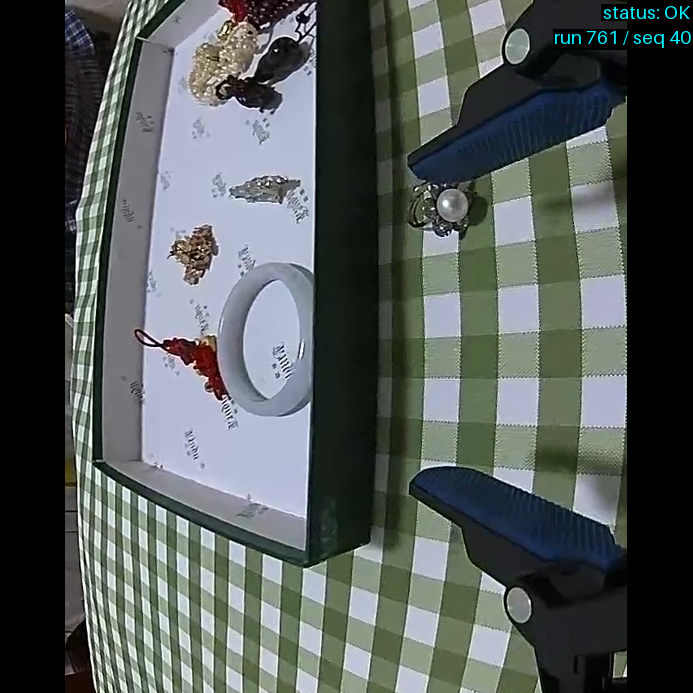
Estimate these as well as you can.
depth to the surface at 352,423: 176 mm
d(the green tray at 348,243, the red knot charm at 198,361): 116 mm
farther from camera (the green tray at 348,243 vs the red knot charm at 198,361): The red knot charm
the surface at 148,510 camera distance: 313 mm
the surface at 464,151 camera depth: 96 mm
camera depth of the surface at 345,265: 175 mm
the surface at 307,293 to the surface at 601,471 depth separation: 75 mm
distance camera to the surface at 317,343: 163 mm
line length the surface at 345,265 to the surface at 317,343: 32 mm
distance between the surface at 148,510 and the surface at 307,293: 210 mm
